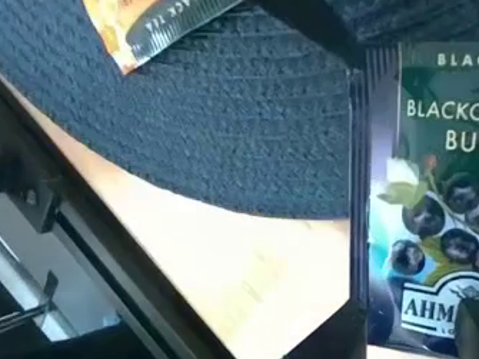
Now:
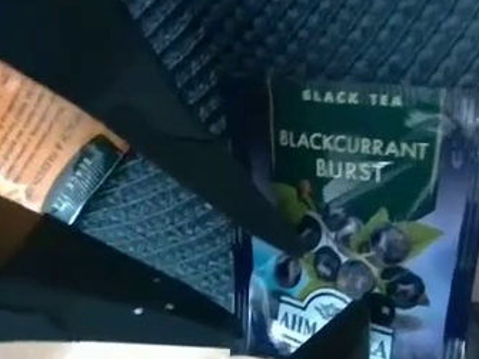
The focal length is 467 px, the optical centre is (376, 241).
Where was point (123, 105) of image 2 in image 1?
moved
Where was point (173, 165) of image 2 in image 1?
moved
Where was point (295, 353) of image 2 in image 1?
on the gripper
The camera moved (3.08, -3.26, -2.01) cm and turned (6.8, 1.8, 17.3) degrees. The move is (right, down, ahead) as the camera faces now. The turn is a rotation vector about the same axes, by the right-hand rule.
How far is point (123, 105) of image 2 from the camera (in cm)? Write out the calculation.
In image 1: it moved, so can't triangulate
Depth: about 9.1 cm
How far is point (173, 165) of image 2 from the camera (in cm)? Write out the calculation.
In image 1: it moved, so can't triangulate
Depth: about 9.6 cm
